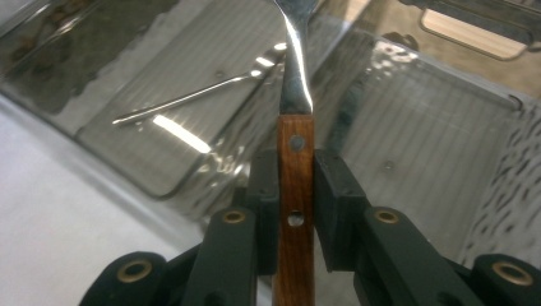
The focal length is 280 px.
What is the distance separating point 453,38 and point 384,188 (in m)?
0.16

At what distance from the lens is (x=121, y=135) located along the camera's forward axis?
251mm

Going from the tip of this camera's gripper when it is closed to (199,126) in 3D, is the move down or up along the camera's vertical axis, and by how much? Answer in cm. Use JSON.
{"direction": "up", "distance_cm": 3.0}

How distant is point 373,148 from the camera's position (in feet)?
0.79

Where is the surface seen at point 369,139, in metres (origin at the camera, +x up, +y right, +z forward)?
(0.012, 0.088, 0.245)

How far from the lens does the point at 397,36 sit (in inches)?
11.17

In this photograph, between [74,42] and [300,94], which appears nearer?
[300,94]

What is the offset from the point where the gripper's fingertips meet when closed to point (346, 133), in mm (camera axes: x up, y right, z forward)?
(24, 59, 136)

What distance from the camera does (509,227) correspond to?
17.1 centimetres

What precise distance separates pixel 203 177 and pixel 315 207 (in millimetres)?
103

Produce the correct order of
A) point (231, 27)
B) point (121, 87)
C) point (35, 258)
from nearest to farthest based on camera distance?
1. point (35, 258)
2. point (121, 87)
3. point (231, 27)

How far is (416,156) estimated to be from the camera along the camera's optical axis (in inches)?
9.38

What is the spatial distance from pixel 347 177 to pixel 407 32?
0.26m

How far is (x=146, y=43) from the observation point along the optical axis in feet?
0.95

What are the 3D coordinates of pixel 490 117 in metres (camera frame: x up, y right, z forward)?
(0.032, 0.201, 0.251)

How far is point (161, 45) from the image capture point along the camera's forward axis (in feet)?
0.96

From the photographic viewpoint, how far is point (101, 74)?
277mm

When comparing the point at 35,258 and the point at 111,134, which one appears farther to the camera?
the point at 111,134

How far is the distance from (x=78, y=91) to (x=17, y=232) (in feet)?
0.44

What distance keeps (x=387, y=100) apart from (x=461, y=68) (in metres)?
0.08

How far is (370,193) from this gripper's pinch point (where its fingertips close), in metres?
0.14

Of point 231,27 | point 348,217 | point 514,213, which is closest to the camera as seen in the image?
point 348,217

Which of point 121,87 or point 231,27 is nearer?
point 121,87

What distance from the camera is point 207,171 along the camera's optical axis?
6.78 inches

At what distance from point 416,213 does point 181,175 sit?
19.3 cm

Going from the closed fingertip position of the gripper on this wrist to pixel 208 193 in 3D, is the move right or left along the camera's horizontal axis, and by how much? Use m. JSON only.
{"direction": "left", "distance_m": 0.052}

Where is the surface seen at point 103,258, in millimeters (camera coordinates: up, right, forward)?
(-80, -126, 209)
